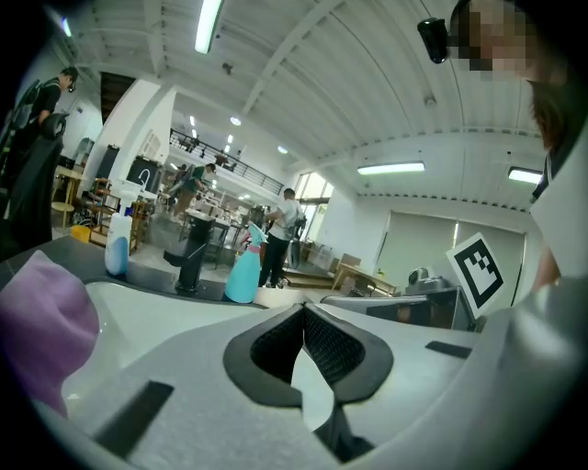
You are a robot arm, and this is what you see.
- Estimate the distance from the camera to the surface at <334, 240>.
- 4.47 m.
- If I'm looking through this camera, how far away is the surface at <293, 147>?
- 2.63 m.
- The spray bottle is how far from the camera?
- 0.32 m.
